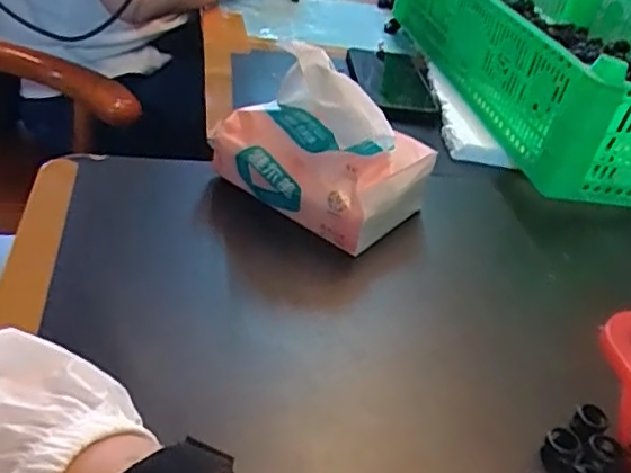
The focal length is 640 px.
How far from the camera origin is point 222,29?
755 mm

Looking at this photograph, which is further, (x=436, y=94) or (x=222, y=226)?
(x=436, y=94)

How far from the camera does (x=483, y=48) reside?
638 mm

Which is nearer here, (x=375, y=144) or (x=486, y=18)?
(x=375, y=144)

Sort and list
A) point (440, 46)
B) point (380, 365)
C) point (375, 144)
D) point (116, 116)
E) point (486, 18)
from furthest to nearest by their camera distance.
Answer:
point (116, 116), point (440, 46), point (486, 18), point (375, 144), point (380, 365)

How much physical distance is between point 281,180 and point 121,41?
0.551m

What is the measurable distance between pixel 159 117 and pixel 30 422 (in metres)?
0.843

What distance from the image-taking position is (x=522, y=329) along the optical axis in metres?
0.407

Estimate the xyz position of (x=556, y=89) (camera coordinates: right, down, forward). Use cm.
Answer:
(19.4, -11.9, 52.0)

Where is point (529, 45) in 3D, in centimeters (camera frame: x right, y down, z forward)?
(18.5, -16.5, 55.8)

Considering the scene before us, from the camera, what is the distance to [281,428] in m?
0.317

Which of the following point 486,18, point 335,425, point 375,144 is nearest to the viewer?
point 335,425

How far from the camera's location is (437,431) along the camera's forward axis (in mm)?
332

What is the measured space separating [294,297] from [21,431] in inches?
8.00

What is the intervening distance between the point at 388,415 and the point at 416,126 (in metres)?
0.364

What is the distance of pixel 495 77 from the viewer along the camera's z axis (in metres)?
0.620

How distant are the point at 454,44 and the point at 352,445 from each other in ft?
1.690

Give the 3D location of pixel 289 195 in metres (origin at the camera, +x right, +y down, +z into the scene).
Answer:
(-0.018, -0.028, 0.441)

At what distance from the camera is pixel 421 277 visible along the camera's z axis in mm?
431

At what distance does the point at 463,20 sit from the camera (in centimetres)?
68.5

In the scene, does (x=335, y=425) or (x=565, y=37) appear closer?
(x=335, y=425)

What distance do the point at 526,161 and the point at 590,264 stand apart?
0.359 feet

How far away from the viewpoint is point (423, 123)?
0.638 meters
